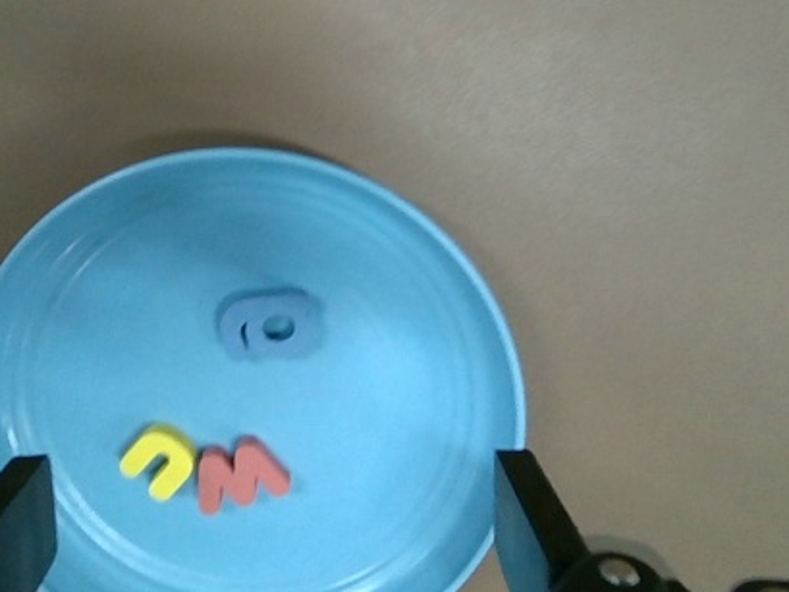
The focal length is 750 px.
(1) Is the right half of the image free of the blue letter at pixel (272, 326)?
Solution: Yes.
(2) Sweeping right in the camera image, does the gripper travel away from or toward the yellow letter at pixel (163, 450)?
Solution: Away from.
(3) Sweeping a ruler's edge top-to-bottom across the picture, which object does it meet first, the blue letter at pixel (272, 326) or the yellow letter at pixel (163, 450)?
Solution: The blue letter.
